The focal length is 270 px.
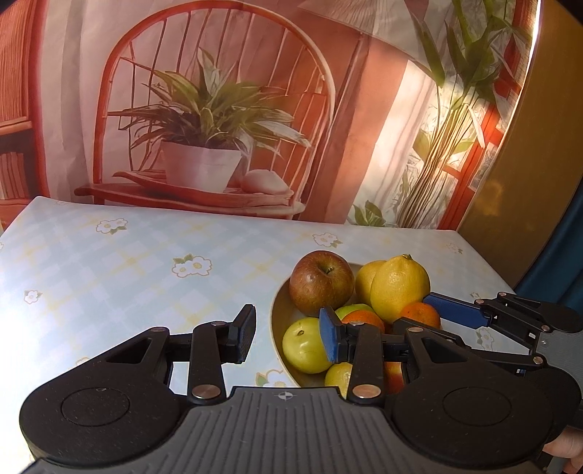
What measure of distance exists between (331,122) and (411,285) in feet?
1.119

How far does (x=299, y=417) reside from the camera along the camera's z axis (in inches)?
2.04

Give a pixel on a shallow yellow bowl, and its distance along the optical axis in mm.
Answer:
(282,310), 247 mm

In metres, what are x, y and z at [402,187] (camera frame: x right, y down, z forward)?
(0.264, -0.134, 0.574)

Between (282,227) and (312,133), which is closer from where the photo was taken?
(282,227)

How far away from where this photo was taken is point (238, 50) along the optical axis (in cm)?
32.8

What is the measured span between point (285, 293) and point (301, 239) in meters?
0.141

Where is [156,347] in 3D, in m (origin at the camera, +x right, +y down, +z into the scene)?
(-0.043, 0.034, 0.080)

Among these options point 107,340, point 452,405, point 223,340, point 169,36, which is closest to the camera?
point 452,405

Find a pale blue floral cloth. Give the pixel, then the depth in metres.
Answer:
[128,270], 0.260 metres

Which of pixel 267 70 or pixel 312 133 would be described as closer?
pixel 267 70

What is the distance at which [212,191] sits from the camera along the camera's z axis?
0.469m

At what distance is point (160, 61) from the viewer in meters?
0.310

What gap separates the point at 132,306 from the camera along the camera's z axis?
22.8 centimetres

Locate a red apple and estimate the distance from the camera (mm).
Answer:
(321, 283), 239 mm

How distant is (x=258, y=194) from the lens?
0.495 m

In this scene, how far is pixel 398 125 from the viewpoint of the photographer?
47.2 cm

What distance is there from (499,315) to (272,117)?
41.0cm

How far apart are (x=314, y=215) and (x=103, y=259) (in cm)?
41.9

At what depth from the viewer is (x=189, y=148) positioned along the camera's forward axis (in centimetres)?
41.4
